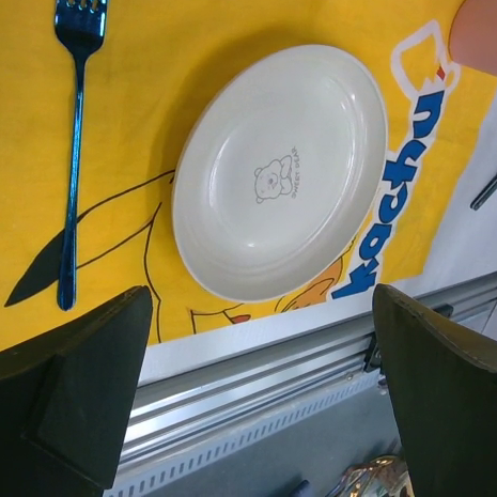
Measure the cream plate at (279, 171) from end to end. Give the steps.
Real span ≈ 19.4 cm
Opposite edges: (224, 298), (335, 48)
Span in pixels = √((335 - 224)² + (298 - 48)²) = 274 px
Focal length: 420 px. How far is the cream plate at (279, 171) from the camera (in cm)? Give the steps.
Depth = focal length · real span / span in pixels = 420 · 19.4 / 274 = 29.7 cm
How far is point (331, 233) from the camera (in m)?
0.382
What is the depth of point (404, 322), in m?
0.114
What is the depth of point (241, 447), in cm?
49.4
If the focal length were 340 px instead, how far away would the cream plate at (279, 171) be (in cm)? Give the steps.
Depth = focal length · real span / span in pixels = 340 · 19.4 / 274 = 24.1 cm
